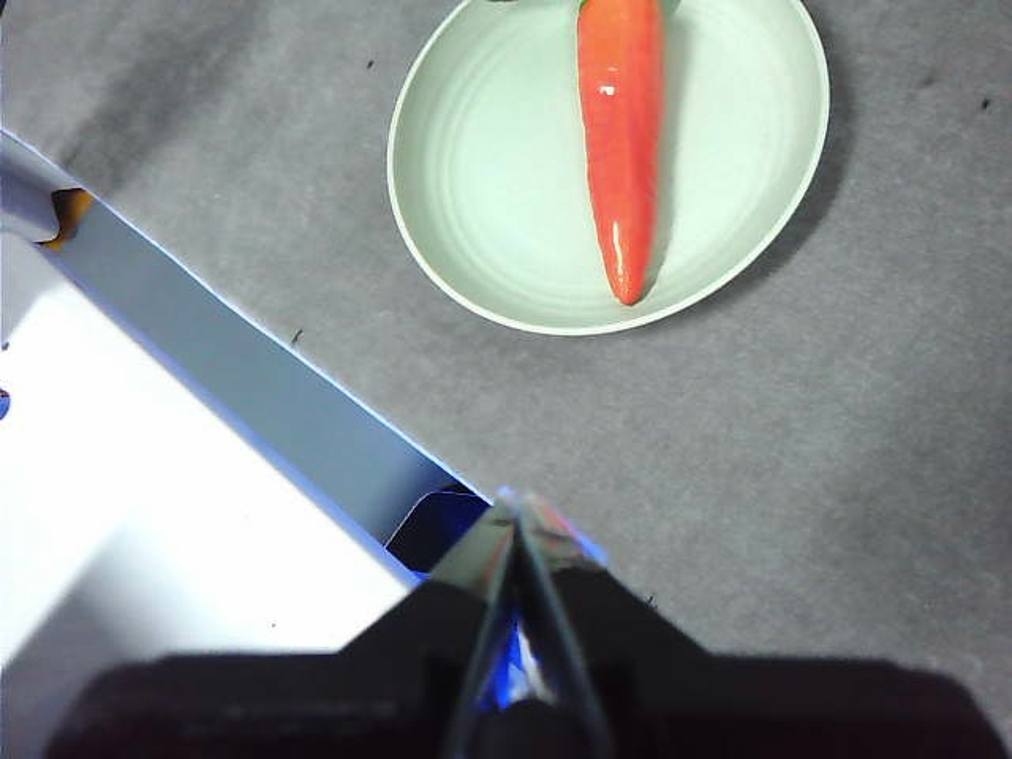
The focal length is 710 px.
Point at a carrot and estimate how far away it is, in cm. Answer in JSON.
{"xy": [619, 136], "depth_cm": 30.6}
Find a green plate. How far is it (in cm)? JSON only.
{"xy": [490, 174], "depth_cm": 35.9}
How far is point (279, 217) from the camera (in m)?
0.40
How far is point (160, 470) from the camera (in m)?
0.38
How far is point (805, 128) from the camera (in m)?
0.29
